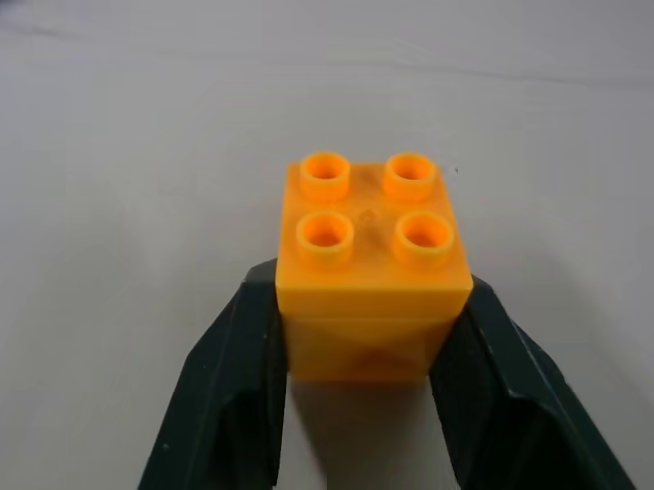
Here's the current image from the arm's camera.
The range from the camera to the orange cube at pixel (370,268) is 2.6 inches.
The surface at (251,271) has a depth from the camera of 3.2 inches.
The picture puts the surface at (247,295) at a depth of 2.8 inches.
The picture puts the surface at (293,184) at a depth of 3.2 inches.
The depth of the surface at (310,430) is 3.1 inches.
